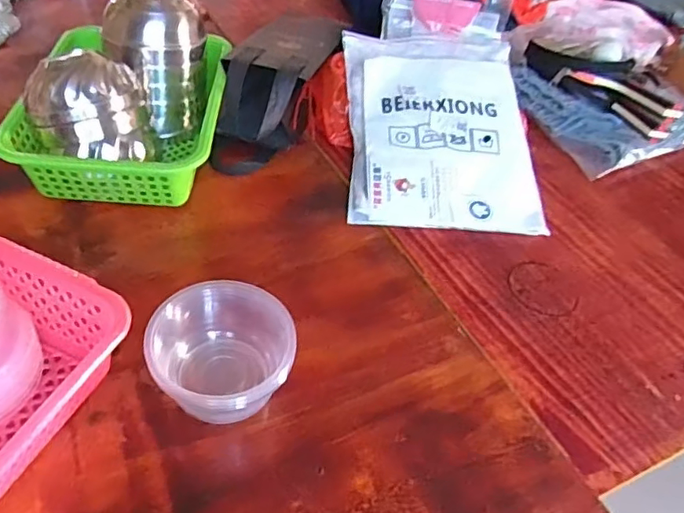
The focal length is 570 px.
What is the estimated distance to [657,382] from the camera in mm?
560

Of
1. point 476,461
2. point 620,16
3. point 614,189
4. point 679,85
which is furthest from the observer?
point 620,16

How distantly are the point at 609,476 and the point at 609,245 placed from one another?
288 mm

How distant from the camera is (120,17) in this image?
65.1 centimetres

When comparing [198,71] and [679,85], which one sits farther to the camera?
[679,85]

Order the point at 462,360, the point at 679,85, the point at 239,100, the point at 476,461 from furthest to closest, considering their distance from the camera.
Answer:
the point at 679,85 > the point at 239,100 > the point at 462,360 > the point at 476,461

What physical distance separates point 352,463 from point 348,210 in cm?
29.8

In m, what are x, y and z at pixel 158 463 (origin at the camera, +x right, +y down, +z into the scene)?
(-0.144, 0.162, 0.430)

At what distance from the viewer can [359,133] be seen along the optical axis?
722mm

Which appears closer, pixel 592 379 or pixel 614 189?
pixel 592 379

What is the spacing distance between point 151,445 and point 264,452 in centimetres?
9.1

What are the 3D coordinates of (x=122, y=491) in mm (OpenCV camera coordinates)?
(-166, 178, 414)

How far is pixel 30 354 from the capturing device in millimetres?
444

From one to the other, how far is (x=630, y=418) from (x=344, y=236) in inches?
12.58

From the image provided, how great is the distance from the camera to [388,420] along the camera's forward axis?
1.595 ft

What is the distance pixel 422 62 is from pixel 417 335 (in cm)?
40.3

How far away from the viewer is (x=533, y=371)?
0.545 m

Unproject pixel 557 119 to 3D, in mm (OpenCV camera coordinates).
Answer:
(291, -185, 818)

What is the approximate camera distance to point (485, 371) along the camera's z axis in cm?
53.7

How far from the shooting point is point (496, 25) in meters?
0.862

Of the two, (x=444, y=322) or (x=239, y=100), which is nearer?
(x=444, y=322)

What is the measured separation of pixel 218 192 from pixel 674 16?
38.49 inches

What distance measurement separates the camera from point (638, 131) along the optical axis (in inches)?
31.45
